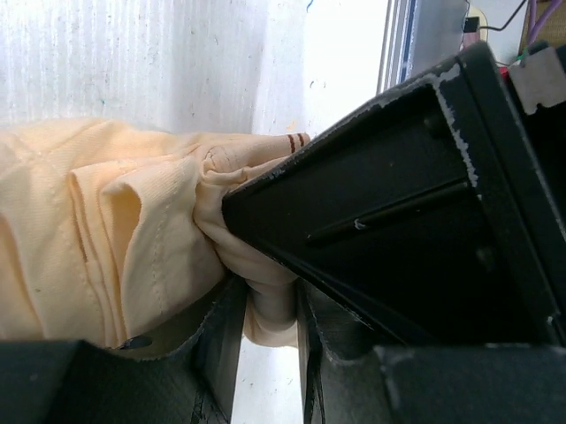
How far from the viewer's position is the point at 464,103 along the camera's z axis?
0.204 feet

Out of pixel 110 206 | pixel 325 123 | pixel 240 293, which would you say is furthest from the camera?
pixel 325 123

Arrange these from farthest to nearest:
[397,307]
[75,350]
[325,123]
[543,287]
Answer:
[325,123], [397,307], [543,287], [75,350]

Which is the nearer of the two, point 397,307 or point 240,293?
point 397,307

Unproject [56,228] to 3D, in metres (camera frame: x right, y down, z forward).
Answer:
(-0.068, 0.004, 0.100)

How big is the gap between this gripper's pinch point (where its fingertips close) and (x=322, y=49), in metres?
0.136

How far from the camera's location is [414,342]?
8.3 cm

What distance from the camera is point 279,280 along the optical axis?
0.131 meters

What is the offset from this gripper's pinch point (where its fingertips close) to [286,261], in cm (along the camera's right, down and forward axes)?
(0.8, -1.0, -4.3)

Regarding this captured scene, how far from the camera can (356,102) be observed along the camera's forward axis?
0.868 ft

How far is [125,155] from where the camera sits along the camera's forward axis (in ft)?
0.378

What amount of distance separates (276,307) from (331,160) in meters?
0.072

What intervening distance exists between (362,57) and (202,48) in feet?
0.568

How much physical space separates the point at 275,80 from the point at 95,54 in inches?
3.55

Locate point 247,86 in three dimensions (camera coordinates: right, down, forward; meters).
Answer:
(-0.018, -0.055, 0.146)

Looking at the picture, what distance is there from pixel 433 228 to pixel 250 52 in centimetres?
11.0

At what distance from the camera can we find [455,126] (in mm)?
65

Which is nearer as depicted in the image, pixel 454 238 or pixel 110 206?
pixel 454 238

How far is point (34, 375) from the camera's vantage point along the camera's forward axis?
31 millimetres

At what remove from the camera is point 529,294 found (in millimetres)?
64

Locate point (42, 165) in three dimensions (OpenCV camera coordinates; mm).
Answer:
(-69, -14, 95)

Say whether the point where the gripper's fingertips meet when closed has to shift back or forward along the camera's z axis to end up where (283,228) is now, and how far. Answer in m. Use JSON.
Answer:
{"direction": "back", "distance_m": 0.047}

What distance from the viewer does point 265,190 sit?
0.101 m

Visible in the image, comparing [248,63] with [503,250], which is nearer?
[503,250]

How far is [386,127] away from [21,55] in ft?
0.271

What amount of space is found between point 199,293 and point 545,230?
0.384ft

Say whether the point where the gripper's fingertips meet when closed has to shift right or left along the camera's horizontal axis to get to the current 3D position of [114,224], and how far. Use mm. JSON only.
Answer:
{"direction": "left", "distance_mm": 48}
